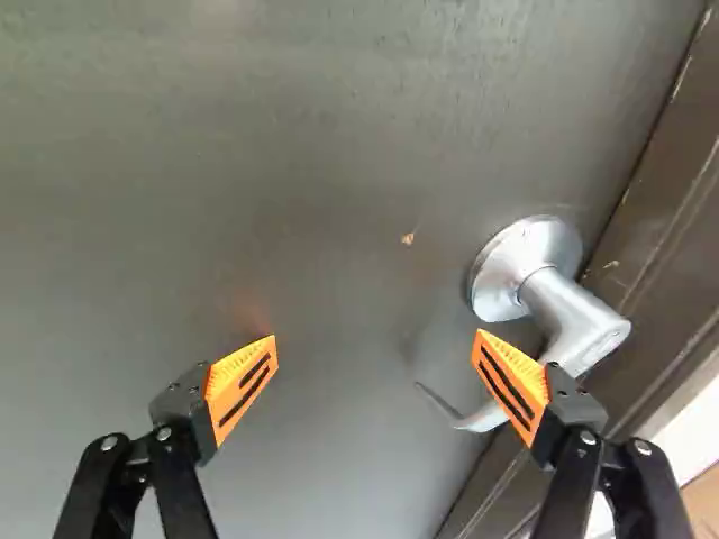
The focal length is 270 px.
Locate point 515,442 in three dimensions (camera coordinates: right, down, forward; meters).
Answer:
(0.169, 0.188, 0.306)

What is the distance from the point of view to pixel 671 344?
0.170 meters

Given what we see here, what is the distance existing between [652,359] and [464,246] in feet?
0.508

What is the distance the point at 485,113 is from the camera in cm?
13.5

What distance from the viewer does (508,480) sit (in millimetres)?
326

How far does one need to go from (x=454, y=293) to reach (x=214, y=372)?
156 millimetres

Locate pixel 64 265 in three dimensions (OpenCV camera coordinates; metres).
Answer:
(-0.141, -0.007, 0.121)

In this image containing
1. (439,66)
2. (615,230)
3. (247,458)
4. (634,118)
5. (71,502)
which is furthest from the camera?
(247,458)

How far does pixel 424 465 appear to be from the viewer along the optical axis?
0.332 m

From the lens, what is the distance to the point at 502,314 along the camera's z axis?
204mm

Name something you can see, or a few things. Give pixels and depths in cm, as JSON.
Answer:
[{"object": "handle", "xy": [562, 309], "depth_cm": 15.3}]

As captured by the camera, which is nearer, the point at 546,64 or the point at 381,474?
the point at 546,64

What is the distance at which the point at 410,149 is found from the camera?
135 millimetres

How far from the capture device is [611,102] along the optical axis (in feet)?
0.481

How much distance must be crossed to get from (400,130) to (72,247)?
161mm

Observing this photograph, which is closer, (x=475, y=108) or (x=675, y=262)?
(x=475, y=108)

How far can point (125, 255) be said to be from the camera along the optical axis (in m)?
0.126

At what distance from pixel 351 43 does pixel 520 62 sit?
8.3cm
